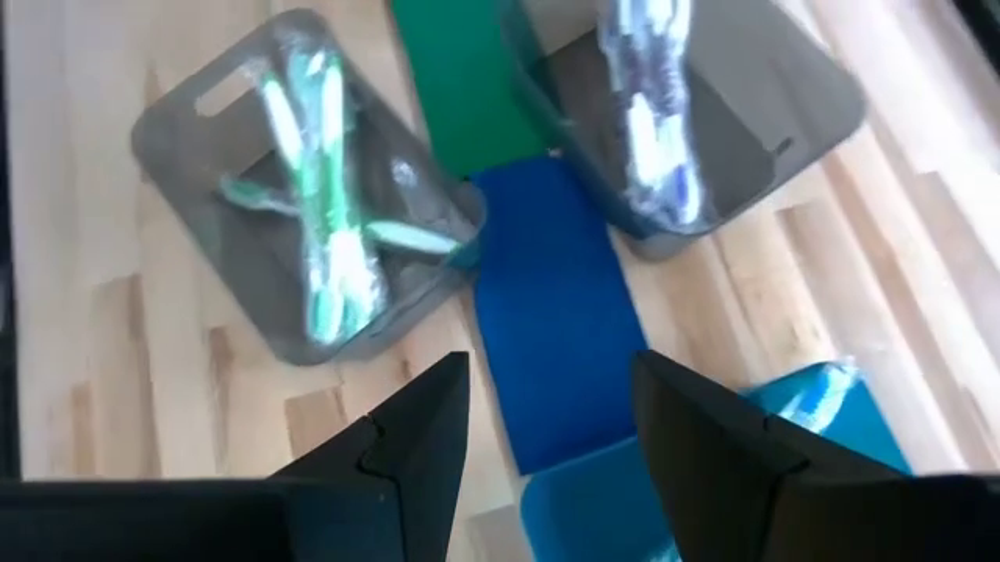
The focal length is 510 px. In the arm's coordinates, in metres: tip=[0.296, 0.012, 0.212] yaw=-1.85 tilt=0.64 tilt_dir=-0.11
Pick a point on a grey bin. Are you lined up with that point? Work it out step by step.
Grey bin: pixel (775, 99)
Going straight down, the gripper lands at: (569, 402)
Gap right in the picture: about 0.139 m
Gap up in the picture: about 0.190 m
Picture right, in the arm's axes = (cos(yaw), sin(yaw)) = (cos(-1.85), sin(-1.85)) = (-0.276, -0.961)
Picture up, in the arm's axes = (-sin(yaw), cos(yaw)) = (0.961, -0.276)
Move = gap right * picture right + gap up * picture up = 0.139 * (-0.276, -0.961) + 0.190 * (0.961, -0.276) = (0.144, -0.186) m
New position = tip + move = (0.296, 0.012) + (0.144, -0.186) = (0.440, -0.174) m
Length of the move = sqrt(0.144^2 + (-0.186)^2) = 0.235 m
Lined up (within 0.02 m)? 0.235 >= 0.02, so no
